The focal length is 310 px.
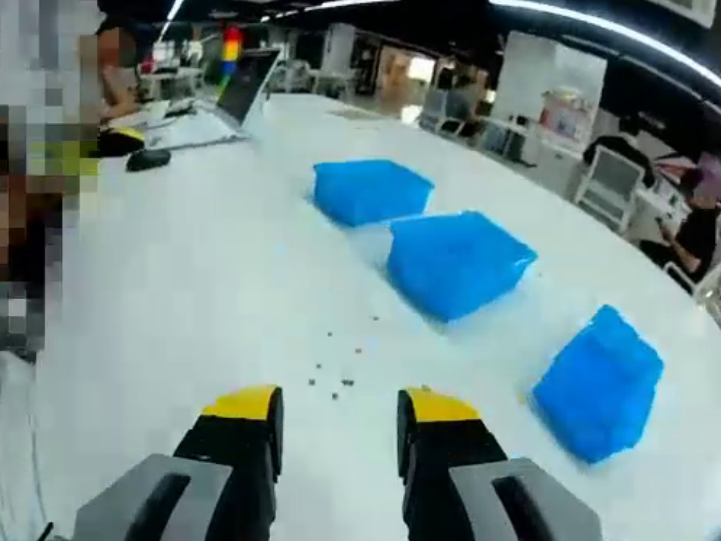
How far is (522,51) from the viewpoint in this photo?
300.7 cm

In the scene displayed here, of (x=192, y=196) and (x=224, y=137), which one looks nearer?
(x=192, y=196)

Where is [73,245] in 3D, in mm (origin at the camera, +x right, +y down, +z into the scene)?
(-398, -24, 287)

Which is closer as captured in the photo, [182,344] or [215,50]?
[182,344]

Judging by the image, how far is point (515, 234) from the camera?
0.53 m

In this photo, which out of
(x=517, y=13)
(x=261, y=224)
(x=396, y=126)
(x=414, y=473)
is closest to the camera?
(x=414, y=473)

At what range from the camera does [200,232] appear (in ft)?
1.21

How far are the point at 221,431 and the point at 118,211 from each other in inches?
18.69

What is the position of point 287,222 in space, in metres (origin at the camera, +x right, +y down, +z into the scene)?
(-0.103, -0.068, 0.425)

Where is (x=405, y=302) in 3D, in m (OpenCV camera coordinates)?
(0.050, 0.035, 0.336)

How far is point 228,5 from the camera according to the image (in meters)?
3.42

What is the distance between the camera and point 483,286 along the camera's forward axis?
0.31 metres

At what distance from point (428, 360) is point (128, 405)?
0.27 m

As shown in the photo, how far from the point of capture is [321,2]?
360.6cm

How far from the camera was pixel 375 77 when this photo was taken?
4.47 m

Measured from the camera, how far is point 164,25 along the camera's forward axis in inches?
122.65

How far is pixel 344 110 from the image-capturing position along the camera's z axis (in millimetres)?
1242

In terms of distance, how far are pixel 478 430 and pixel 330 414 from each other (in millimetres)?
164

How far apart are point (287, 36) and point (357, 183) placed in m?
5.34

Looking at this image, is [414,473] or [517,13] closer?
[414,473]

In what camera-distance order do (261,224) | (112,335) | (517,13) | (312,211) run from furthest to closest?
1. (517,13)
2. (312,211)
3. (261,224)
4. (112,335)

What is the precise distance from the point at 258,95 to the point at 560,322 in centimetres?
78.1

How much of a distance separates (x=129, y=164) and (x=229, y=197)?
0.28m
